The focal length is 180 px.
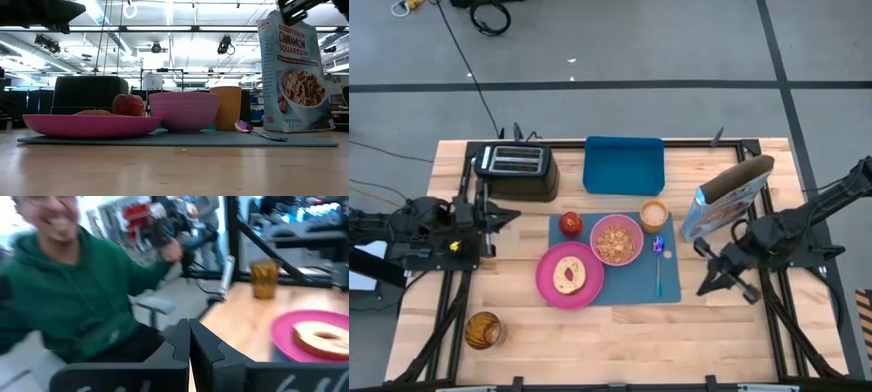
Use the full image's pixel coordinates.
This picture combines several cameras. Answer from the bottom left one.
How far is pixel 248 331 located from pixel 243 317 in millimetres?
67

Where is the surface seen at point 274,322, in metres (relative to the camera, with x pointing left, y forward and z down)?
(-0.236, 0.405, 0.063)

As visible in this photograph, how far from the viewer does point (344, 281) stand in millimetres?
524

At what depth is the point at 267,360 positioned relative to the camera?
13.86 inches

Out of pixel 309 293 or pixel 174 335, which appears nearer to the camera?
pixel 174 335

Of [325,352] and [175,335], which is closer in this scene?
[175,335]

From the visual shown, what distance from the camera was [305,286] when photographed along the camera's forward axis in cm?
58.0

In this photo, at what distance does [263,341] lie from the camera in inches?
15.78

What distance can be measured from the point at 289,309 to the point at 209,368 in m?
0.530

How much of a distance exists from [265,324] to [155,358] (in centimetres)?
46.6

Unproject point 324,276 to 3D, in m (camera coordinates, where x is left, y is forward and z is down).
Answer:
(-0.506, 0.580, -0.062)

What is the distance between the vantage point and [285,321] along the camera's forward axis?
413 millimetres

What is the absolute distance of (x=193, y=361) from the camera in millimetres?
85

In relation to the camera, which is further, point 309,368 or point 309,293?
point 309,293

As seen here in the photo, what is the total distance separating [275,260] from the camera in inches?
21.22

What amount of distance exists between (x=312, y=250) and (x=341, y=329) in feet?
2.498

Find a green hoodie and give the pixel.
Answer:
(71, 289)

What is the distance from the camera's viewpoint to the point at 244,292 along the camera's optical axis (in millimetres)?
623
